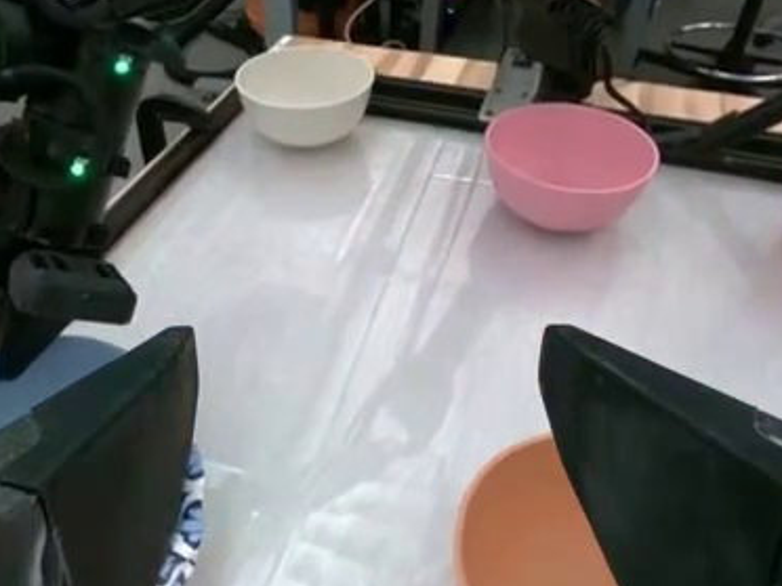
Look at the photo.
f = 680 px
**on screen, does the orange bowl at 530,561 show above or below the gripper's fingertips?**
below

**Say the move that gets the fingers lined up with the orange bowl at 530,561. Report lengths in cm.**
12.0 cm to the right / 25.1 cm down

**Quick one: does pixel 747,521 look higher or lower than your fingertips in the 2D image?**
lower

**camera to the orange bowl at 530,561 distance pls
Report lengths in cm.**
39.2 cm

